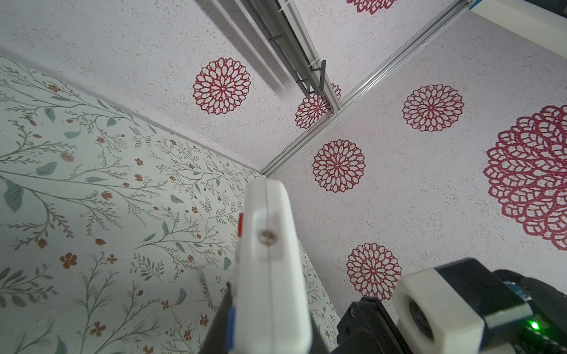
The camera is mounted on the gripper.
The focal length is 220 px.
Find the distance between point <474, 153> and the camera. I need it in inches. No need to be exact. 29 inches
Please tell me the depth of point <116, 54> as seen from the camera. I need it in inches. No need to be exact. 16 inches
Give the depth of point <191, 78> relative to the camera. I need it in inches. No need to be exact. 21 inches
Find the difference in distance from the camera, point <457, 14> versus point <326, 19>. I need it in inches. No need to be exact. 9 inches
Need depth of point <69, 295> from the camera. I need it in inches. No need to be exact. 9 inches
Guess how far point <170, 220> is from the lens. I need it in inches. No need to be exact. 15 inches
